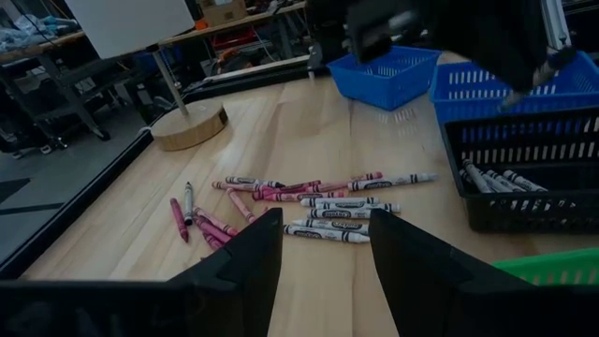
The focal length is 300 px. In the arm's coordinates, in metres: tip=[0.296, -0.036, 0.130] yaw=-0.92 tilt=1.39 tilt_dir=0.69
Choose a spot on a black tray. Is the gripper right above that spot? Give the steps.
Black tray: at (541, 145)
Going straight down, the gripper lands: below the image
Error right in the image ≈ 0.199 m
Error up in the image ≈ 0.170 m
Image right, in the arm's axes = (cos(yaw), sin(yaw)) = (cos(-0.92), sin(-0.92)) = (0.606, -0.796)
Image up, in the arm's axes = (-sin(yaw), cos(yaw)) = (0.796, 0.606)
Move = error right × image right + error up × image up = 0.199 × (0.606, -0.796) + 0.170 × (0.796, 0.606) = (0.256, -0.055) m
Target = tip + move = (0.296, -0.036) + (0.256, -0.055) = (0.552, -0.091) m
Distance to move = √(0.256² + (-0.055)²) = 0.262 m
Lined up (within 0.02 m)? 0.262 ≥ 0.02, so no
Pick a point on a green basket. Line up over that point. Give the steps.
Green basket: at (571, 267)
Going straight down, the gripper lands: below the image
Error right in the image ≈ 0.119 m
Error up in the image ≈ 0.028 m
Image right, in the arm's axes = (cos(yaw), sin(yaw)) = (cos(-0.92), sin(-0.92)) = (0.606, -0.796)
Image up, in the arm's axes = (-sin(yaw), cos(yaw)) = (0.796, 0.606)
Move = error right × image right + error up × image up = 0.119 × (0.606, -0.796) + 0.028 × (0.796, 0.606) = (0.094, -0.078) m
Target = tip + move = (0.296, -0.036) + (0.094, -0.078) = (0.390, -0.114) m
Distance to move = √(0.094² + (-0.078)²) = 0.122 m
Lined up to begin with (within 0.02 m)? 0.122 ≥ 0.02, so no
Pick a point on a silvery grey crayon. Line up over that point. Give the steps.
Silvery grey crayon: at (314, 233)
Going straight down, the gripper lands: below the image
Error right in the image ≈ -0.024 m
Error up in the image ≈ 0.132 m
Image right, in the arm's axes = (cos(yaw), sin(yaw)) = (cos(-0.92), sin(-0.92)) = (0.606, -0.796)
Image up, in the arm's axes = (-sin(yaw), cos(yaw)) = (0.796, 0.606)
Move = error right × image right + error up × image up = -0.024 × (0.606, -0.796) + 0.132 × (0.796, 0.606) = (0.091, 0.099) m
Target = tip + move = (0.296, -0.036) + (0.091, 0.099) = (0.387, 0.063) m
Distance to move = √(0.091² + 0.099²) = 0.134 m
Lined up to begin with (within 0.02 m)? 0.134 ≥ 0.02, so no
